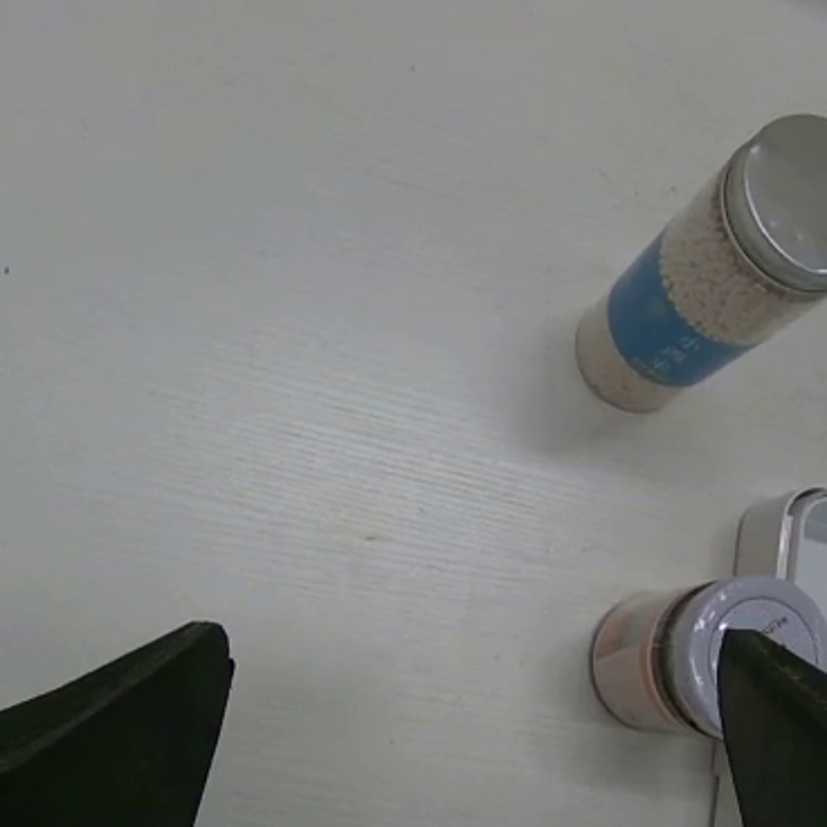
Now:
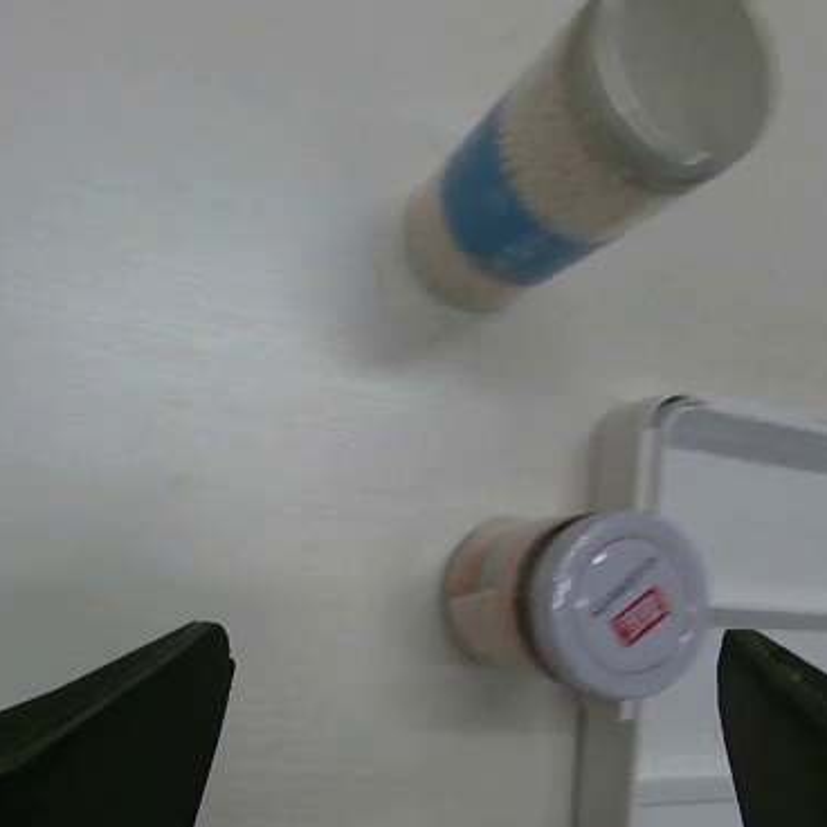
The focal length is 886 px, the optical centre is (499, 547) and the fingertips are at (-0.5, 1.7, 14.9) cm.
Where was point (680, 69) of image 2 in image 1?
[813, 199]
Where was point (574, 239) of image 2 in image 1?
[722, 341]
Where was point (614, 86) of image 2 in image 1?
[759, 210]
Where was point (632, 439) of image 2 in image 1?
[773, 527]
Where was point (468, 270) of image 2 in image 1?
[628, 372]
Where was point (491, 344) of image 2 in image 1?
[647, 440]
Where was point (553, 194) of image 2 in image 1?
[704, 302]
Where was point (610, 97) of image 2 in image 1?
[755, 219]
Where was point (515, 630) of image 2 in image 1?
[654, 680]
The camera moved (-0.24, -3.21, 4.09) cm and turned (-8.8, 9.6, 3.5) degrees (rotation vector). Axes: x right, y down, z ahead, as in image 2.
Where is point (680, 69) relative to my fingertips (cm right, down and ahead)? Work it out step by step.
Match in image 1: (813, 199)
Lens distortion: small
Corrected for the turn = (813, 199) rotated by (8.8, -9.6, -3.5) degrees = (645, 35)
Disparity in x = 645 - 680 = -35 px
Pixels from centre = 645 - 499 = 146 px
Depth = (focal length · move right - pixels from centre · move ahead) / disparity = (886 · (-0.24) - 146 · 4.09) / (-35) = (-212.64 - 597.14) / (-35) = -809.78 / (-35) = 23.1 cm
Right of the camera ≈ 4.8 cm
Down from the camera ≈ -12.6 cm
From the fingertips = (right, down, depth) - fingertips = (4.8, -12.6, 23.1) - (-0.5, 1.7, 14.9) = (5.3, -14.3, 8.2) cm
Between the fingers? no
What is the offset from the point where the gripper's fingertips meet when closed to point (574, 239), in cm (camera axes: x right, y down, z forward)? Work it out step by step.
Match in image 1: (722, 341)
Lens distortion: small
Corrected for the turn = (722, 341) rotated by (8.8, -9.6, -3.5) degrees = (559, 189)
Disparity in y = 189 - 239 = -50 px
Pixels from centre = 189 - 547 = -358 px
Depth = (focal length · move down - pixels from centre · move ahead) / disparity = (886 · (-3.21) - (-358) · 4.09) / (-50) = (-2844.06 - (-1464.22)) / (-50) = -1379.84 / (-50) = 27.6 cm
Right of the camera = (x - centre x) · depth / focal length = (574 - 499) · 27.6 / 886 = 2.3 cm
Down from the camera = (y - centre y) · depth / focal length = (239 - 547) · 27.6 / 886 = -9.6 cm
From the fingertips = (right, down, depth) - fingertips = (2.3, -9.6, 27.6) - (-0.5, 1.7, 14.9) = (2.8, -11.3, 12.7) cm
Between the fingers? no
